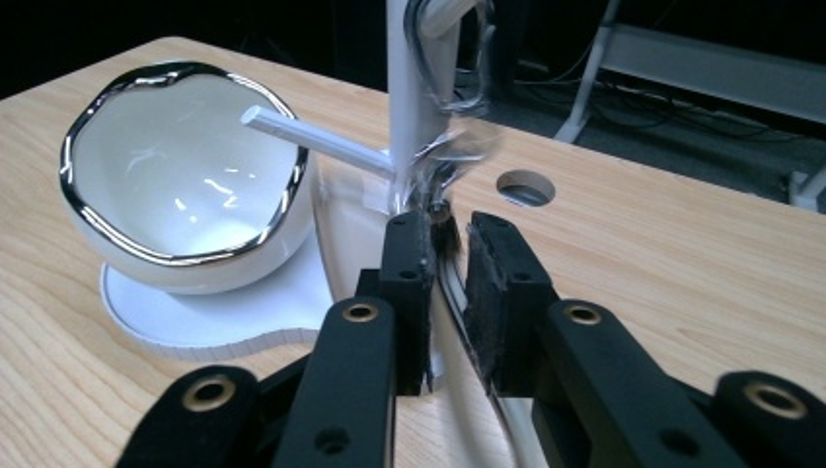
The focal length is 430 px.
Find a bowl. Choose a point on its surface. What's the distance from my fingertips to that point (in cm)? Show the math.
Where the fingertips would meet: at (445, 258), depth ≈ 11.2 cm
Bowl: at (187, 188), depth ≈ 28.1 cm
Ahead = object depth − fingertip depth = 28.1 − 11.2 = 16.9 cm
Right of the fingertips ≈ -15.8 cm
Down from the fingertips ≈ -3.7 cm
Straight-line distance = √(ahead² + right² + down²) = √(16.9² + (-15.8)² + (-3.7)²) = 23.4 cm
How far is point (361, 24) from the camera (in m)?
1.486
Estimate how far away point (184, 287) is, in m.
0.227
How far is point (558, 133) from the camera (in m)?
1.574
